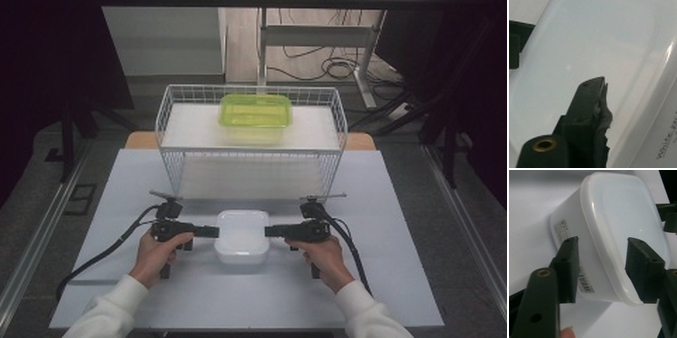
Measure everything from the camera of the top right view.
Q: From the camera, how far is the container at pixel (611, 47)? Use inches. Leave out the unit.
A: 5.4
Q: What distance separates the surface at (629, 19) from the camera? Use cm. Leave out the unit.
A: 13.4
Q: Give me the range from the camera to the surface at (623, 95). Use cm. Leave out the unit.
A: 10.6
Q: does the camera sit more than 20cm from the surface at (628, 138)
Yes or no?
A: no
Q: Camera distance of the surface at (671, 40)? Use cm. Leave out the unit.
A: 11.1
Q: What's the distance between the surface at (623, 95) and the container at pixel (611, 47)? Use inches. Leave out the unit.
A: 1.5
